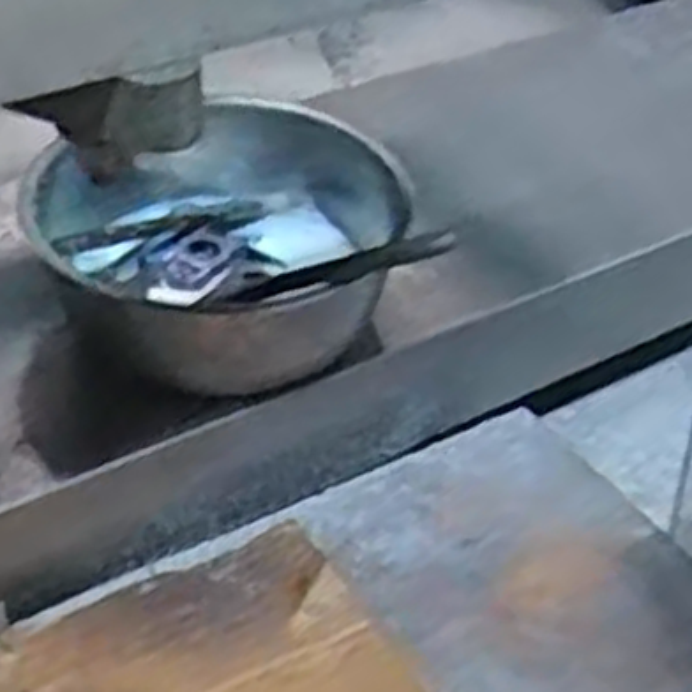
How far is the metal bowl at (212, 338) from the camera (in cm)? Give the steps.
Edge pixels: (17, 215), (410, 215)
Real size ~ 20.5 cm
Size in the image = 410 - 17 = 393 px
Focal length ~ 1250 px
Depth = focal length * real size / size in the image = 1250 * 20.5 / 393 = 65.2 cm
